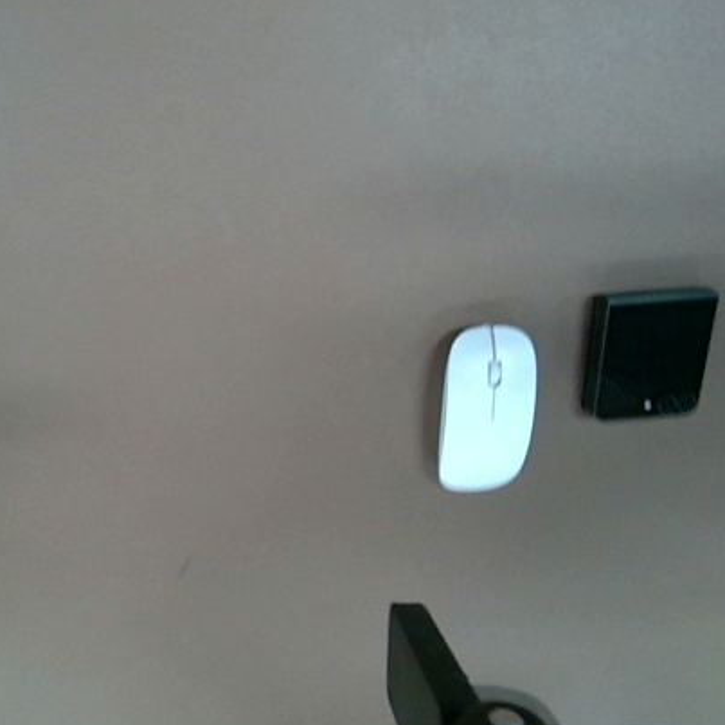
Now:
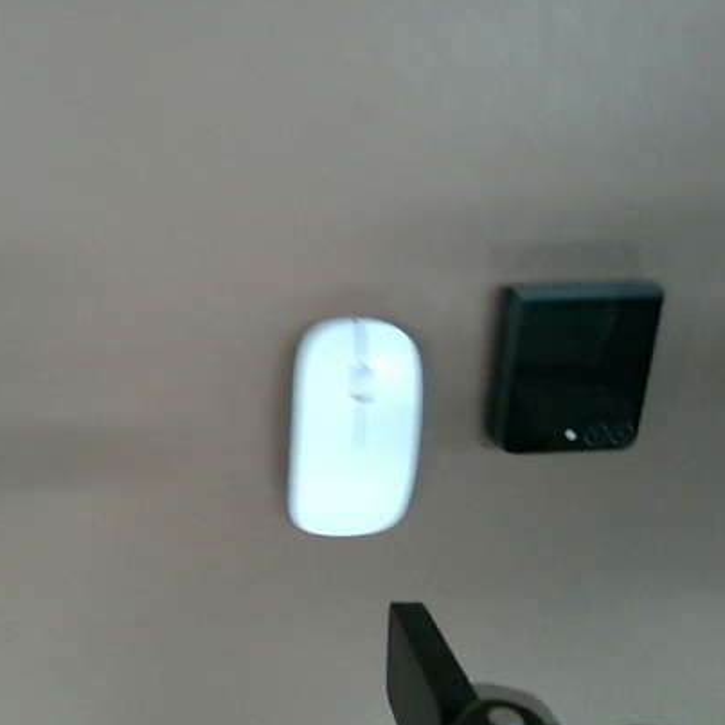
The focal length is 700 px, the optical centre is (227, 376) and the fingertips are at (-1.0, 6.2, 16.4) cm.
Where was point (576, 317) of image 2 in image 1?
[650, 317]
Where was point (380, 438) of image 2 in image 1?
[504, 413]
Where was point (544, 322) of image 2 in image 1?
[626, 322]
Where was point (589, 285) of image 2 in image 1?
[660, 292]
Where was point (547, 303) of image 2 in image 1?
[629, 307]
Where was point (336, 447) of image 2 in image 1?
[473, 422]
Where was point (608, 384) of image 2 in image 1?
[676, 365]
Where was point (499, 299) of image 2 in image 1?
[592, 305]
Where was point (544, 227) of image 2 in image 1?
[625, 250]
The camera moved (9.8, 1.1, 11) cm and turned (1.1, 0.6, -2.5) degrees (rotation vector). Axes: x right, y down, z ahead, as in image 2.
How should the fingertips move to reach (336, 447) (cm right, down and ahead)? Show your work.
In image 1: (473, 422)
Lens distortion: small
With the camera's turn undone = (473, 422) rotated by (-1.1, -0.6, 2.5) degrees = (463, 446)
Parallax in x = 463 - 336 = 127 px
Pixels from centre = 463 - 227 = 236 px
Depth = (focal length × move right - pixels from centre × move ahead) / parallax = (700 × 9.8 - 236 × 11) / 127 = (6860 - 2596) / 127 = 4264 / 127 = 33.6 cm
Right of the camera = (x - centre x) × depth / focal length = (336 - 227) × 33.6 / 700 = 5.2 cm
Down from the camera = (y - centre y) × depth / focal length = (447 - 376) × 33.6 / 700 = 3.4 cm
Offset = (right, down, depth) - fingertips = (5.2, 3.4, 33.6) - (-1.0, 6.2, 16.4) = (6.2, -2.8, 17.2) cm
If I closed now, would that point be between the fingertips? no
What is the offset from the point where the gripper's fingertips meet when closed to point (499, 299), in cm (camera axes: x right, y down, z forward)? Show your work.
In image 1: (592, 305)
Lens distortion: small
With the camera's turn undone = (592, 305) rotated by (-1.1, -0.6, 2.5) degrees = (585, 335)
Parallax in x = 585 - 499 = 86 px
Pixels from centre = 585 - 227 = 358 px
Depth = (focal length × move right - pixels from centre × move ahead) / parallax = (700 × 9.8 - 358 × 11) / 86 = (6860 - 3938) / 86 = 2922 / 86 = 34.0 cm
Right of the camera = (x - centre x) × depth / focal length = (499 - 227) × 34.0 / 700 = 13.2 cm
Down from the camera = (y - centre y) × depth / focal length = (299 - 376) × 34.0 / 700 = -3.7 cm
Offset = (right, down, depth) - fingertips = (13.2, -3.7, 34.0) - (-1.0, 6.2, 16.4) = (14.2, -9.9, 17.6) cm
If I closed now, would that point be between the fingertips? no
